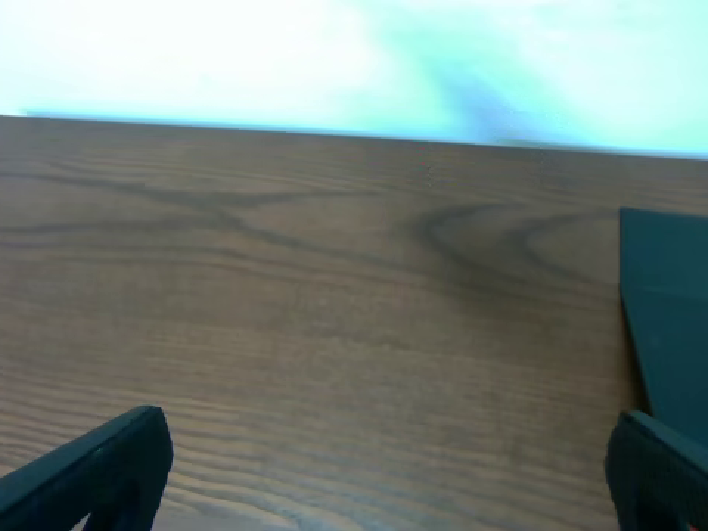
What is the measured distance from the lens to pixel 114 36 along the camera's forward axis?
1.484 feet

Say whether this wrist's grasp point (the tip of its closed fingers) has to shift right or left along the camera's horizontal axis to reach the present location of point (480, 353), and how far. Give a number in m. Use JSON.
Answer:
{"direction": "right", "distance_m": 0.098}

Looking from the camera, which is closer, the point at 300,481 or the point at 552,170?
the point at 300,481

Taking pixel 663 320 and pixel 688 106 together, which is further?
pixel 688 106

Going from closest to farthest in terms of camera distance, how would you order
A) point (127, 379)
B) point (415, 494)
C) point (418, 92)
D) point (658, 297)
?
point (415, 494), point (658, 297), point (127, 379), point (418, 92)

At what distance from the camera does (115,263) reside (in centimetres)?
46.3

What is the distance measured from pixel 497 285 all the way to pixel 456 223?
0.227 ft

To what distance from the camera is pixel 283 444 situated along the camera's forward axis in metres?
0.378

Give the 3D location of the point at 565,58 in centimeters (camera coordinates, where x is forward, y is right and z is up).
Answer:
(37.9, 17.3, 17.0)

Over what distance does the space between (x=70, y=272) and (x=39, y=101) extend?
0.713 ft

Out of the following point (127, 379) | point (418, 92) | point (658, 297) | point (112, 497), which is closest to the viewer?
point (112, 497)

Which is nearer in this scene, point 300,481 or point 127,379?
point 300,481

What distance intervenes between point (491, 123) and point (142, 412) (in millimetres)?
439

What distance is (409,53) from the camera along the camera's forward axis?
40.6 cm

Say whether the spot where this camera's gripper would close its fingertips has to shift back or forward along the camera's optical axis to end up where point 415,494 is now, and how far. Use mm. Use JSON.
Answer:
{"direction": "forward", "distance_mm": 256}

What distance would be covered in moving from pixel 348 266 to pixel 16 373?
11.90 inches

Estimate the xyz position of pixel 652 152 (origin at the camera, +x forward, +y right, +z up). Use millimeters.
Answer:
(448, 292, 111)

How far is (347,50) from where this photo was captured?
41.6 centimetres

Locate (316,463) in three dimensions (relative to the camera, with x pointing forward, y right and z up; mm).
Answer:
(369, -28, -152)

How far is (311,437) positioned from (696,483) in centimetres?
33.8

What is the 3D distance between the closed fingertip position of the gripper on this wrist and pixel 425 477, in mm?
292

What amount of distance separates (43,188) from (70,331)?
0.169 meters

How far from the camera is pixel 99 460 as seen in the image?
7.7cm

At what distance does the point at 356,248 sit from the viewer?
1.438ft

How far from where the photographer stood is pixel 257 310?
0.425m

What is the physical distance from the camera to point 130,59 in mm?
472

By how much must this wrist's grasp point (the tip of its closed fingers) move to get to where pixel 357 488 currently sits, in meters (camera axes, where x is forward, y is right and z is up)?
(0.263, -0.002, -0.134)
